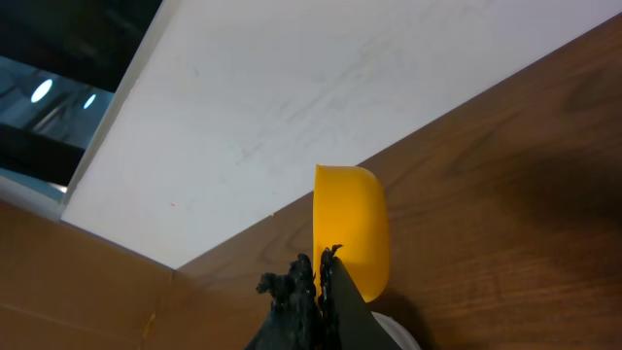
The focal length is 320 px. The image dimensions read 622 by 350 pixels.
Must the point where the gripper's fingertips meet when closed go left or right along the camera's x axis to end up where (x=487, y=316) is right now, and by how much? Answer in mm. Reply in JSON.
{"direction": "right", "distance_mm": 154}

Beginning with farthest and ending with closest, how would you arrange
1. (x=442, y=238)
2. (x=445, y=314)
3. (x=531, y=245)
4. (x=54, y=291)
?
(x=54, y=291) > (x=442, y=238) > (x=445, y=314) > (x=531, y=245)

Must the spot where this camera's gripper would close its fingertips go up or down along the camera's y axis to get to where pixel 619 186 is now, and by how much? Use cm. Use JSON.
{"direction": "up", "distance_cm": 2.5}

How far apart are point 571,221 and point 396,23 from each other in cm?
27.0

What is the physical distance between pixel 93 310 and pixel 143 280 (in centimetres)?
13.6

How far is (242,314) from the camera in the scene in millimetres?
560

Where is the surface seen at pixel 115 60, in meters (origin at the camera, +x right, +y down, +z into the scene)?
(-0.335, -0.195, 0.543)

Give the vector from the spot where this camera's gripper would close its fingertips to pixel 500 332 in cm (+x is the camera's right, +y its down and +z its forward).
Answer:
(15.6, 9.4, 15.9)

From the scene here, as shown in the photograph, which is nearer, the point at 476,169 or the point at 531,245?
the point at 531,245

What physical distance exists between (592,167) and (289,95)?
35.2cm

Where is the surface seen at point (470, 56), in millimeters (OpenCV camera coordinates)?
(201, -144, 387)

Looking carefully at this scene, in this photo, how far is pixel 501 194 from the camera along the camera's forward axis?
1.043ft

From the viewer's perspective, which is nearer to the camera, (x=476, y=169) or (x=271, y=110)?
(x=476, y=169)

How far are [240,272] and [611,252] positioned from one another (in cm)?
57.3

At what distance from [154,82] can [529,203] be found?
0.512 m

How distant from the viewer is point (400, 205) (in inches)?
16.35

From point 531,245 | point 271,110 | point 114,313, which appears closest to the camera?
point 531,245

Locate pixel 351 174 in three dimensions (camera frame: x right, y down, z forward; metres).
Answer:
(0.018, 0.001, 0.131)

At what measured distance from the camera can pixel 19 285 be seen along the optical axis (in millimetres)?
750

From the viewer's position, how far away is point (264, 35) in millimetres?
404

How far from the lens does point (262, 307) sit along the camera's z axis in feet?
1.720

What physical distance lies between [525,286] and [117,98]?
24.74 inches

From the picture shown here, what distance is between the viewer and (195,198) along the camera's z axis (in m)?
0.686

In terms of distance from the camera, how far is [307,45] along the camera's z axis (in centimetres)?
40.5

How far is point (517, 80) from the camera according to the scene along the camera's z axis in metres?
0.385

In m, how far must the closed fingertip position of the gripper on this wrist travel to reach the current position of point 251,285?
0.538

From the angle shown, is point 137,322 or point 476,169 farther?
point 137,322
